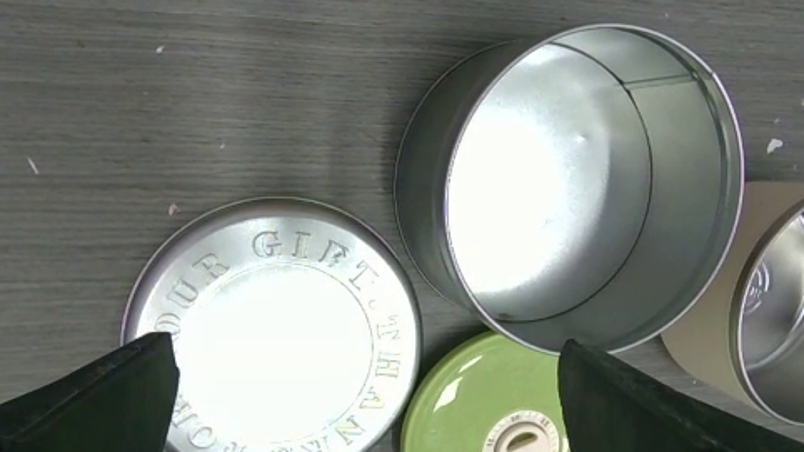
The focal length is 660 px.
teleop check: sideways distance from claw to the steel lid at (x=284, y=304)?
3.8 cm left
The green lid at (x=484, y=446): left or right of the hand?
right
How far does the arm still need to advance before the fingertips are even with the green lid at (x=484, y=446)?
6.0 cm
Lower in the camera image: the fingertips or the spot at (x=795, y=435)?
the spot at (x=795, y=435)
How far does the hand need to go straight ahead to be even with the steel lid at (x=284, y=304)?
8.8 cm
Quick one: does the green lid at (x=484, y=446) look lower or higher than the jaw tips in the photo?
lower
